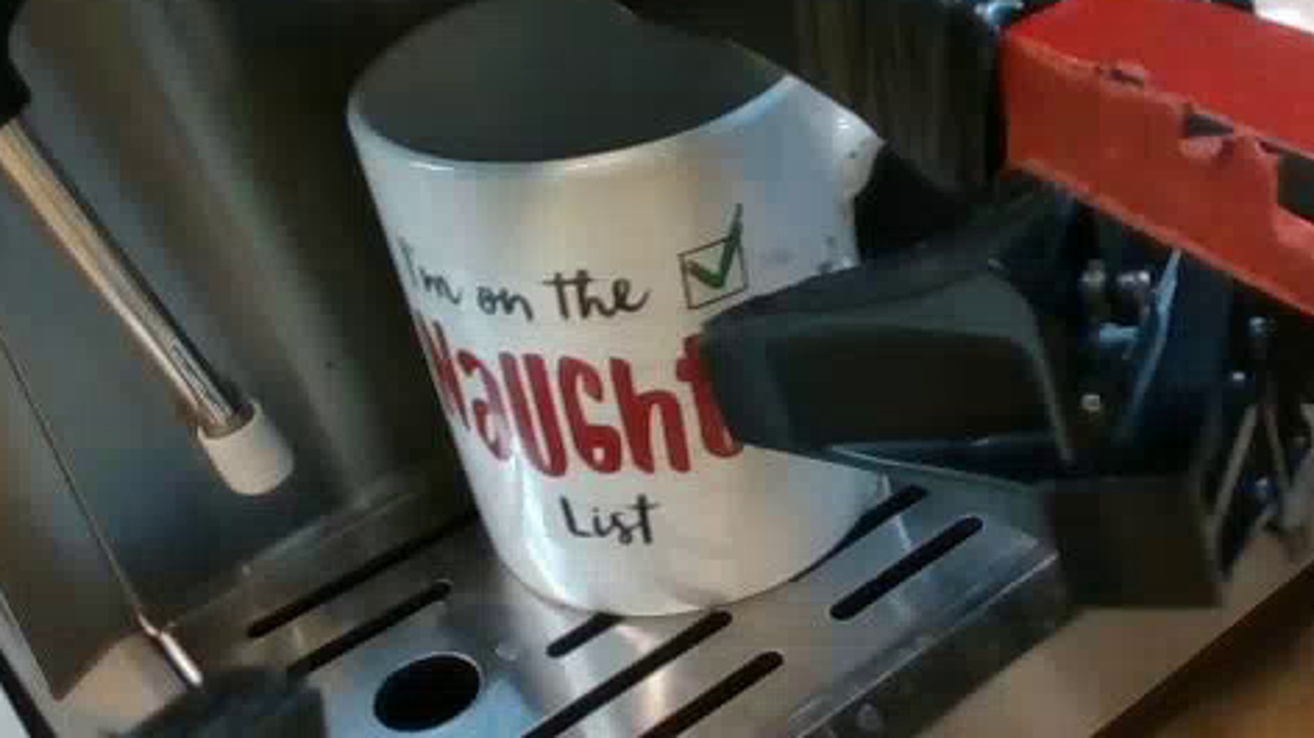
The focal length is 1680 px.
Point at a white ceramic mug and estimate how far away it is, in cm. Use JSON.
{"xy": [594, 176], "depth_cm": 26.0}
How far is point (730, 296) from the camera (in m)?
0.281
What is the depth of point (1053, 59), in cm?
16.5
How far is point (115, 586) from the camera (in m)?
0.322
